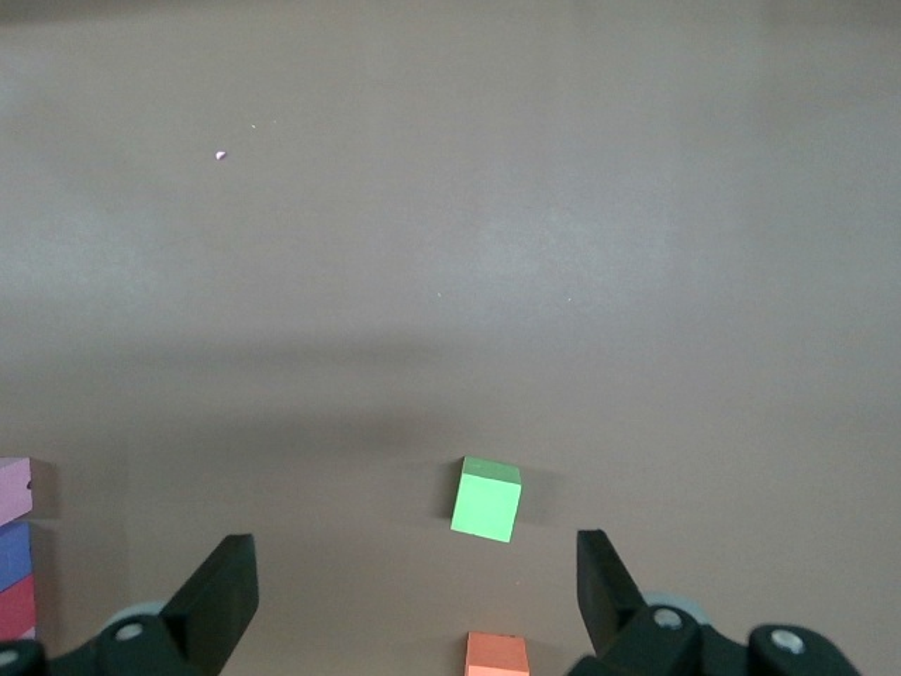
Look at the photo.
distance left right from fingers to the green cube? 4.9 centimetres right
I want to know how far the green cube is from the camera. Approximately 53.7 centimetres
